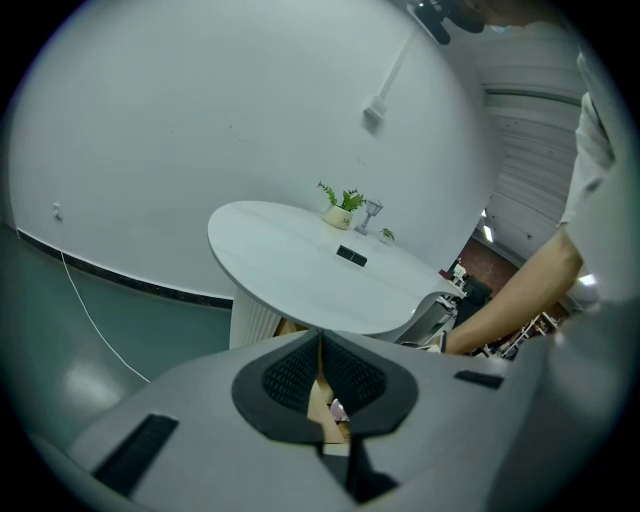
**Between the point at x=272, y=245 and the point at x=370, y=126, how much farther out is the latter? I need it in centimetres.**
31.2

**The point at x=392, y=259 and the point at x=353, y=186: which of them is farther from the lens?**
point at x=353, y=186

**What depth does the camera see the point at x=401, y=269 at? I need it in centimetres.**
48.8

**Find the distance between the point at x=288, y=201 and the camera. I need it in centimetres.**
65.5

